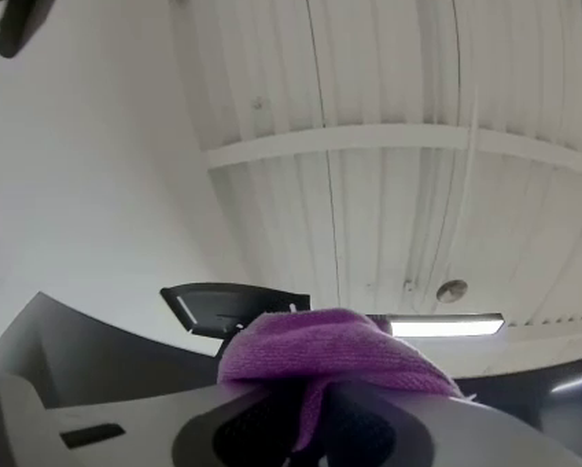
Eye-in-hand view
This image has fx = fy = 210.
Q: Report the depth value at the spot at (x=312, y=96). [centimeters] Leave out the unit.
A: 107.7
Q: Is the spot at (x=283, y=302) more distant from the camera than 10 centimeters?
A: yes
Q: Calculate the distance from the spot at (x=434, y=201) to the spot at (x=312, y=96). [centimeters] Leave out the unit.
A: 96.5
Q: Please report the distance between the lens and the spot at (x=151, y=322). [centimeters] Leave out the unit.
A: 81.4
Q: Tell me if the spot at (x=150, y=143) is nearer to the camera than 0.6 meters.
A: no
